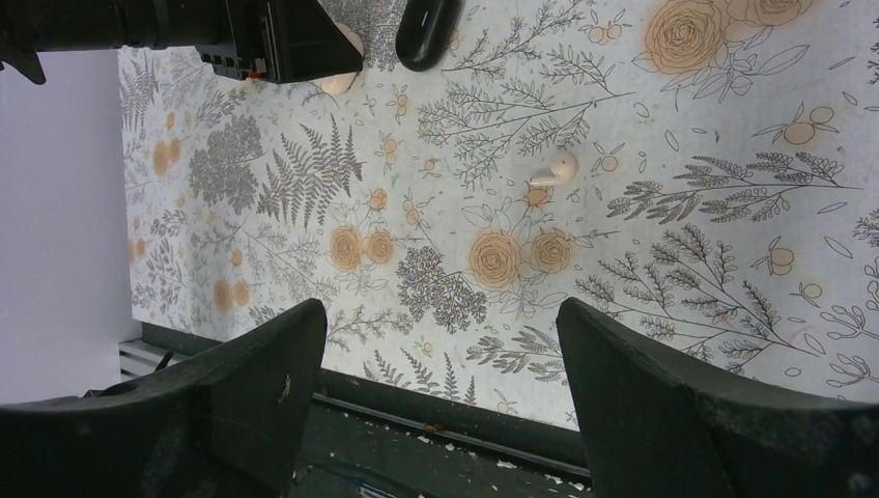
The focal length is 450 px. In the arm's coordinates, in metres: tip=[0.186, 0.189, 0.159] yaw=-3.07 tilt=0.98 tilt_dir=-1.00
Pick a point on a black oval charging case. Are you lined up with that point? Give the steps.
Black oval charging case: at (428, 20)
Going straight down, the gripper lands at: (590, 272)
Gap right in the image ≈ -0.104 m
Gap up in the image ≈ 0.170 m
Image right, in the arm's axes = (cos(yaw), sin(yaw)) = (cos(-3.07), sin(-3.07)) = (-0.997, -0.072)
Image up, in the arm's axes = (-sin(yaw), cos(yaw)) = (0.072, -0.997)
Move = gap right · image right + gap up · image up = -0.104 · (-0.997, -0.072) + 0.170 · (0.072, -0.997) = (0.116, -0.162) m
Target = tip + move = (0.186, 0.189) + (0.116, -0.162) = (0.302, 0.027) m
Length of the move = √(0.116² + (-0.162)²) = 0.199 m
Lined up (within 0.02 m)? 0.199 ≥ 0.02, so no
